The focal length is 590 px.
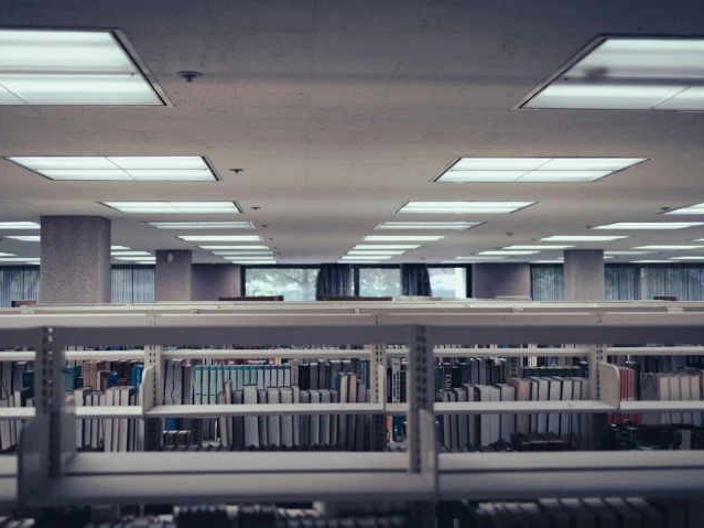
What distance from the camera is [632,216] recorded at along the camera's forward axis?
8.04 meters

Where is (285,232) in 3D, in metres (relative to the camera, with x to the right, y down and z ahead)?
(-1.12, -0.54, 9.99)

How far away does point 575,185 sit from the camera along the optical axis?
5.73 m

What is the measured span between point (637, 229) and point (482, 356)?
24.9ft

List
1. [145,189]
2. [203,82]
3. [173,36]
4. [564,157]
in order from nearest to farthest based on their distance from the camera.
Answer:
[173,36], [203,82], [564,157], [145,189]

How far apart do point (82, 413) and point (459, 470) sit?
210 centimetres

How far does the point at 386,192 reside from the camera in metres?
6.05

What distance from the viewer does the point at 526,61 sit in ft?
8.60

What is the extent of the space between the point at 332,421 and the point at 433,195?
3.67 metres

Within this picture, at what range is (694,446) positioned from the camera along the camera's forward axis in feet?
10.9

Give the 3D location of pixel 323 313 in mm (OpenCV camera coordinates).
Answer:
(-162, 280, 3322)

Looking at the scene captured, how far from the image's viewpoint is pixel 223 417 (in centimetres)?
306

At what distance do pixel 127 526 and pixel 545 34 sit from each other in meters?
2.25

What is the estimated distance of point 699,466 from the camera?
1651mm

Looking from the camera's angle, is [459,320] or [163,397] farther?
[163,397]

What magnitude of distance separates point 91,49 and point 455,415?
2.45m

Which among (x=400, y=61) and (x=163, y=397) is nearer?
(x=400, y=61)

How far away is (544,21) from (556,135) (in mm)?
1730

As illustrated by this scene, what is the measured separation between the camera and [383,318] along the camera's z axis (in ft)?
9.48

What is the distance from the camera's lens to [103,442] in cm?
324

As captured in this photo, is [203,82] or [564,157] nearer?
[203,82]

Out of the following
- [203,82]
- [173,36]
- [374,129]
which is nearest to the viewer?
[173,36]

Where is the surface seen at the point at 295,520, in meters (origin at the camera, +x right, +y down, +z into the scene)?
(-0.15, 0.68, 1.56)
